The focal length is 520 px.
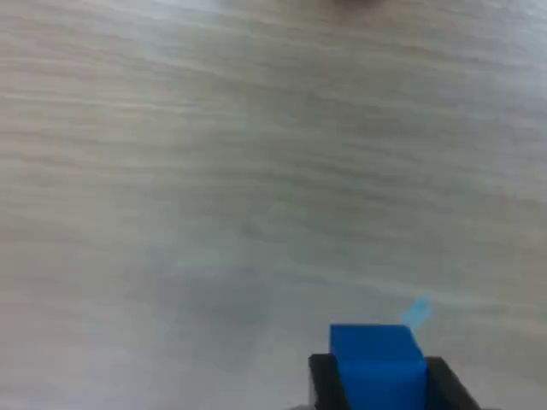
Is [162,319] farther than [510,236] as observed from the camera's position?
Yes

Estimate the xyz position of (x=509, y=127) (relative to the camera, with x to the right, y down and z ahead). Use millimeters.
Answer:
(97, -32, 217)

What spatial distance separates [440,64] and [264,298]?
0.128 metres

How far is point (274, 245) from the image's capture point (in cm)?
23.8

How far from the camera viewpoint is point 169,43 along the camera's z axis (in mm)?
212

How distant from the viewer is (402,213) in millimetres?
231

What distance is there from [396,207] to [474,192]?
33 millimetres

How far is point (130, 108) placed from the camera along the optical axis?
0.221m

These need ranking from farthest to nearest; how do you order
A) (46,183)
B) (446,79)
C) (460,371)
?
1. (460,371)
2. (46,183)
3. (446,79)

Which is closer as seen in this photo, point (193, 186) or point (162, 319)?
point (193, 186)

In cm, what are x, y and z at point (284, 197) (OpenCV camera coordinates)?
(0.5, -0.4, 23.1)

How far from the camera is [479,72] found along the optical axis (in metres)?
0.210

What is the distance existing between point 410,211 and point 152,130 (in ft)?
0.385

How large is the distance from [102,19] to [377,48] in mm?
110

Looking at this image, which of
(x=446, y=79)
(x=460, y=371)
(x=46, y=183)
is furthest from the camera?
(x=460, y=371)

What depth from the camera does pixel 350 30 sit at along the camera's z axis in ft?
0.681

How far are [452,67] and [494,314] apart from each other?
115 millimetres

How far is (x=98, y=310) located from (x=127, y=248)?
36 millimetres

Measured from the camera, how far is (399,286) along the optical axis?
0.793 ft

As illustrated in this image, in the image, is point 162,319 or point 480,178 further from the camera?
point 162,319

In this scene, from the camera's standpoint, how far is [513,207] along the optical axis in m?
0.227

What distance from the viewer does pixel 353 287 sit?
243 millimetres

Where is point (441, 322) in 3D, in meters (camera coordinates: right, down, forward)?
(0.079, 0.054, 0.247)
